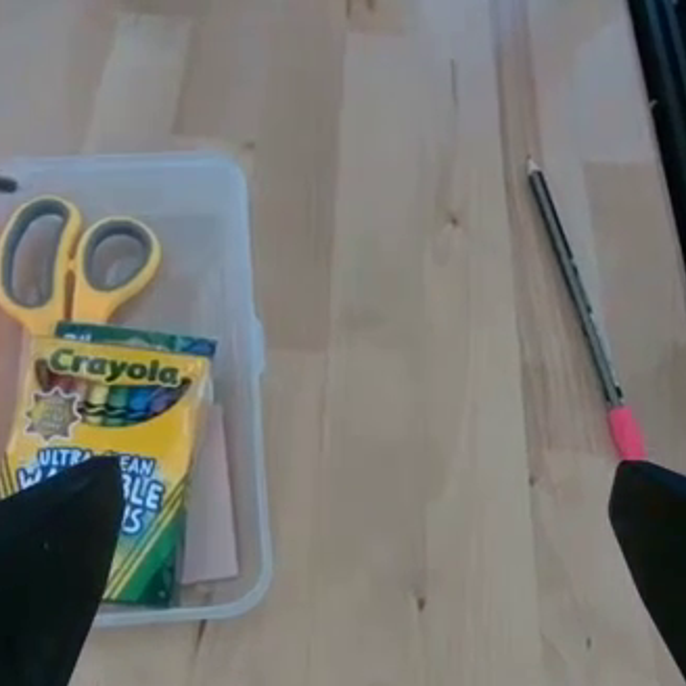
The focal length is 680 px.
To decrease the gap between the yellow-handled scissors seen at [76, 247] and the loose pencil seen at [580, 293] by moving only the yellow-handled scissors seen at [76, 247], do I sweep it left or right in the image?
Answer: Right.
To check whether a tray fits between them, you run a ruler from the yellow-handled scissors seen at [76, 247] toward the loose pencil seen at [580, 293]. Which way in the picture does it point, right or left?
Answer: Right.
